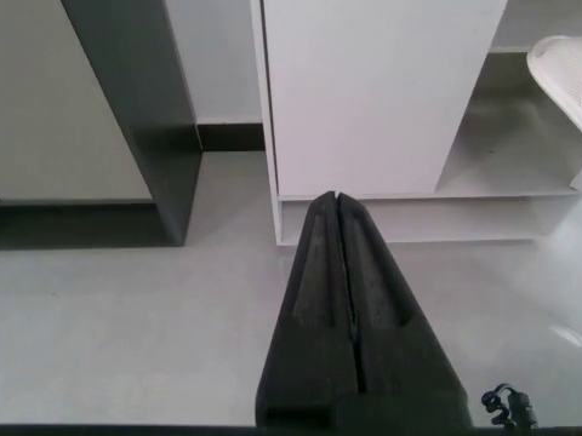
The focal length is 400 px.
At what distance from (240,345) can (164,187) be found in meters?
0.306

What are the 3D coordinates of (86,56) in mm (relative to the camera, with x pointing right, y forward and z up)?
(-243, 481, 193)

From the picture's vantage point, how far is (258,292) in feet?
2.423

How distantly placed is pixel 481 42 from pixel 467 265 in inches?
17.27

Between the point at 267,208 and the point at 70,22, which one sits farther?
the point at 267,208

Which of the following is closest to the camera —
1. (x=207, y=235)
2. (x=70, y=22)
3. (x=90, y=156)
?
(x=70, y=22)

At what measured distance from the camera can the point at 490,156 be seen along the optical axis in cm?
71.5

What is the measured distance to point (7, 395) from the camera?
645mm

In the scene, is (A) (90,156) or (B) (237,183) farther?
(B) (237,183)

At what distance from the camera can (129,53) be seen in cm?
57.3

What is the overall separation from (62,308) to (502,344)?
78.8cm

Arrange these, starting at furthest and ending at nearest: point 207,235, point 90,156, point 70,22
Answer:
point 207,235 > point 90,156 > point 70,22

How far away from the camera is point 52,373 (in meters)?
0.665

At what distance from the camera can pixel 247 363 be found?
659mm

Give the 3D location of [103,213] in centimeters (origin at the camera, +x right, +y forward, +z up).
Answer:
(-38.2, 82.0, 0.8)

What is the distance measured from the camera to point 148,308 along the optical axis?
727 millimetres

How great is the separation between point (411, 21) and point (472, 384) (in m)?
0.548

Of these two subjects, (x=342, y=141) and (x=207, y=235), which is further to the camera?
(x=207, y=235)

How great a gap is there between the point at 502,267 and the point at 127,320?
710 millimetres

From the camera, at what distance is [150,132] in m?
0.649

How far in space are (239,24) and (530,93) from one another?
0.595m

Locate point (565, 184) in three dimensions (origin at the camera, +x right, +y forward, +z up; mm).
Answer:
(473, 665, 58)

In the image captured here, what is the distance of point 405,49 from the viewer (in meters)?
0.469
